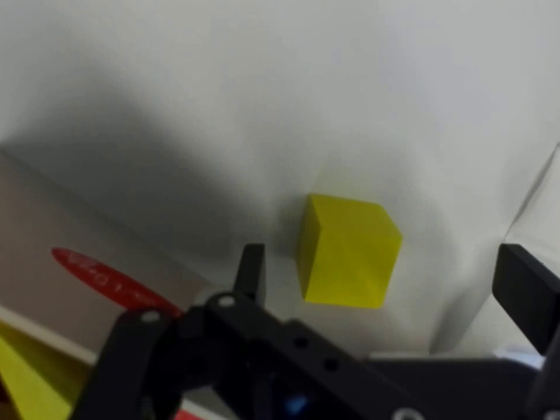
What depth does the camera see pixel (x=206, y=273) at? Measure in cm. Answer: Roughly 16.9 cm.
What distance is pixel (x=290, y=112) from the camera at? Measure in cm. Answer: Roughly 14.5 cm.
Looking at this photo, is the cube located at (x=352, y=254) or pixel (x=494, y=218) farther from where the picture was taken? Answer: Pixel (x=494, y=218).
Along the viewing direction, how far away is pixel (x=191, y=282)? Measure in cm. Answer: Roughly 16.1 cm.
